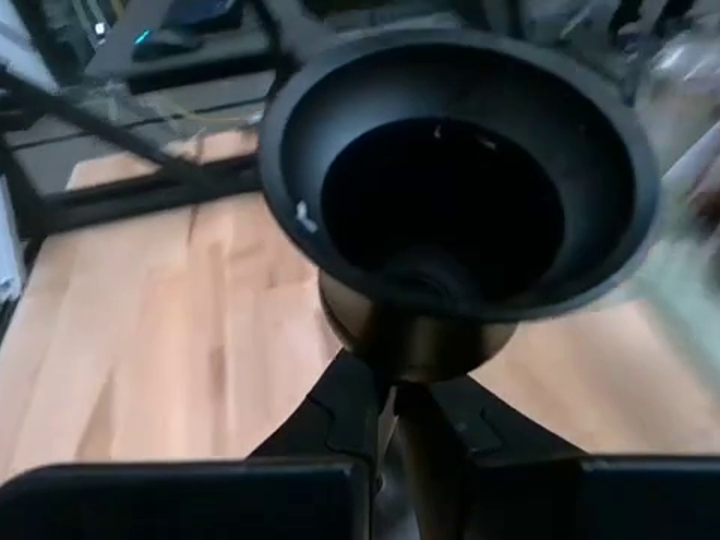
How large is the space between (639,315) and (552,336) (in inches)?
3.14

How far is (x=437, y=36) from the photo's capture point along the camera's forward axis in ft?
0.247

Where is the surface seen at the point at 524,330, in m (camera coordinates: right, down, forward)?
(0.142, 0.053, 0.427)

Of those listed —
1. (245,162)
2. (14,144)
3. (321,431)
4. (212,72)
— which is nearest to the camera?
(321,431)

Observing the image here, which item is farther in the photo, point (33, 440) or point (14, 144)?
point (14, 144)

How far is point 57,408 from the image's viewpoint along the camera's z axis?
16.25 inches

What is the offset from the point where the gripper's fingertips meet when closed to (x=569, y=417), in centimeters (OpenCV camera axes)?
(14.8, 9.1, 25.4)

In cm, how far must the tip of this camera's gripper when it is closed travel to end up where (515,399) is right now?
30.4

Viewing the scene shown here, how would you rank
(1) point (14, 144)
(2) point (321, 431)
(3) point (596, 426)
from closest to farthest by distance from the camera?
1. (2) point (321, 431)
2. (3) point (596, 426)
3. (1) point (14, 144)

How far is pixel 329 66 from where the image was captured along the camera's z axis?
0.072 m

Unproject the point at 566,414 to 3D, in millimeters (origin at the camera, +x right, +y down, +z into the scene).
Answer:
(154, 108, 366)

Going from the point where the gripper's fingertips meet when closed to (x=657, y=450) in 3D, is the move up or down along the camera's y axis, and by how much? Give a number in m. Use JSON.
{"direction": "down", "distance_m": 0.107}

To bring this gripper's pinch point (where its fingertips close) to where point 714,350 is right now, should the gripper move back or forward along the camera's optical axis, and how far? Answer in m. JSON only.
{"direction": "forward", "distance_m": 0.128}

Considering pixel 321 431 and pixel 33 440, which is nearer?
pixel 321 431

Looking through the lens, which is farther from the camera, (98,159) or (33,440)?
(98,159)

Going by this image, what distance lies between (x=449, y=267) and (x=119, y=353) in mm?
443

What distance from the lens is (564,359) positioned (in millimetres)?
401

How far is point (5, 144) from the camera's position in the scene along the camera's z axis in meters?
0.524

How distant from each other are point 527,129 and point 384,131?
0.076 ft

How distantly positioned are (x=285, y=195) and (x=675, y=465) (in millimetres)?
47

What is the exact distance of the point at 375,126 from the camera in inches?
3.20

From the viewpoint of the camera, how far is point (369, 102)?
7.9 cm

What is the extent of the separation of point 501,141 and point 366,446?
54mm

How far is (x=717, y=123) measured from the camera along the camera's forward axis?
0.241 m

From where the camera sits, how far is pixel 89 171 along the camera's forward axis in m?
0.702

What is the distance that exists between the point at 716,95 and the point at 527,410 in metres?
0.237

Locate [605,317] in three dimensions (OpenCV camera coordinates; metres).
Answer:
(0.213, 0.041, 0.429)
